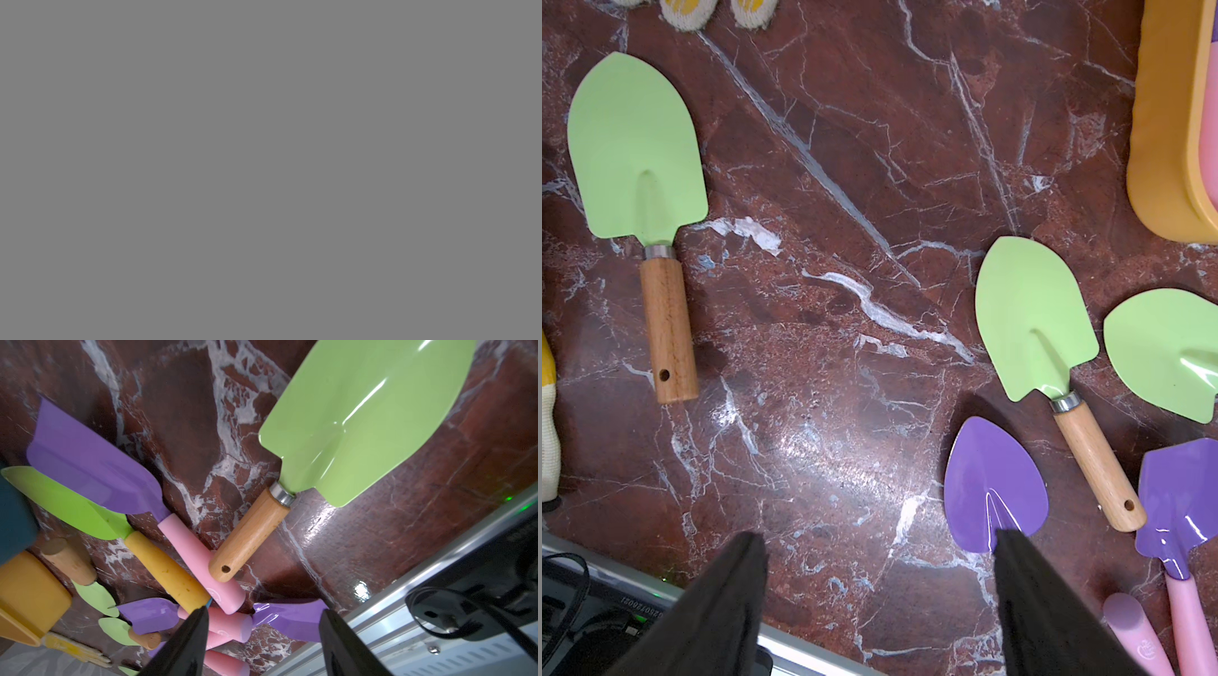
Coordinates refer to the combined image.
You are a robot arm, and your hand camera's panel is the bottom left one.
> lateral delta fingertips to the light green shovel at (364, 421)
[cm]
Estimate: 5.3 centimetres right.
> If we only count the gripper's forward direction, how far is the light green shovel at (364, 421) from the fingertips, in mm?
47 millimetres in the pointing direction.
